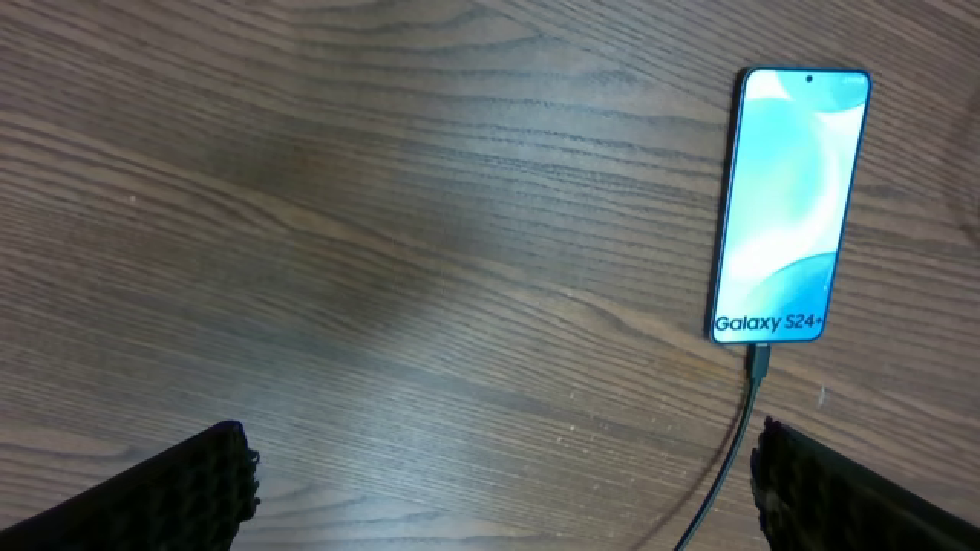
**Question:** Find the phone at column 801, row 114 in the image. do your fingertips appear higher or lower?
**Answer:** lower

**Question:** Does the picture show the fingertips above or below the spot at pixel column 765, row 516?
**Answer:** above

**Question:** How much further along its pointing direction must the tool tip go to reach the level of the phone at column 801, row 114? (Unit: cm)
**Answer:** 21.1 centimetres

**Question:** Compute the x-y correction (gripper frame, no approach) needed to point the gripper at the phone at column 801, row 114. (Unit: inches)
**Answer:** right by 6.7 inches, then up by 1.3 inches

